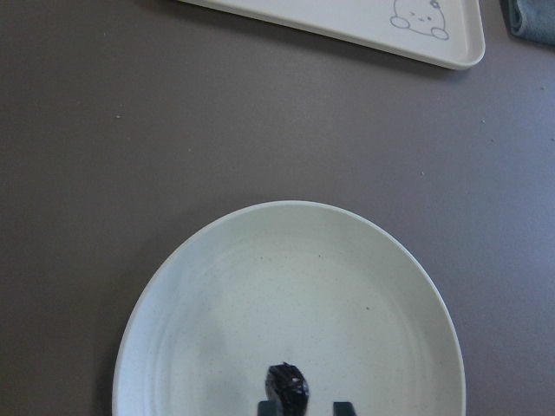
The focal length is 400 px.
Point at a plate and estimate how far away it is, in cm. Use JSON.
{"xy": [299, 283], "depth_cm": 25.8}
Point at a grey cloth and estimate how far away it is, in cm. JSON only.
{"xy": [532, 16], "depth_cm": 39.7}
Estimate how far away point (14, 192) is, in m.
0.230
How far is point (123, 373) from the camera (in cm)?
19.8
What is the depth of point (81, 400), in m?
0.209
